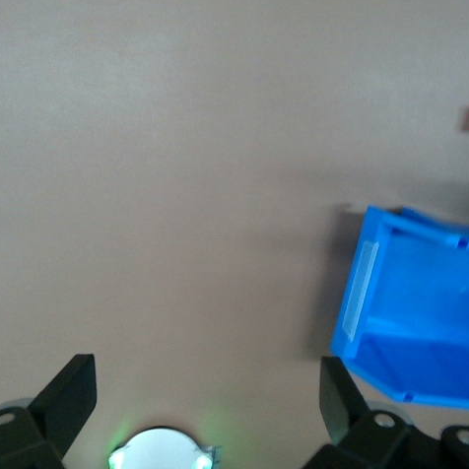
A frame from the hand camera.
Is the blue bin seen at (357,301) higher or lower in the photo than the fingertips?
higher
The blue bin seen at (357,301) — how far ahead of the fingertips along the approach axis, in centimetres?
38.0
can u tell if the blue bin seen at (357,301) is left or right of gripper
right
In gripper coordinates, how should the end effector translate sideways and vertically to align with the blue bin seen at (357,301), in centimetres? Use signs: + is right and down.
(18.9, 6.5)
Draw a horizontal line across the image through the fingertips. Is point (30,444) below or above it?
below
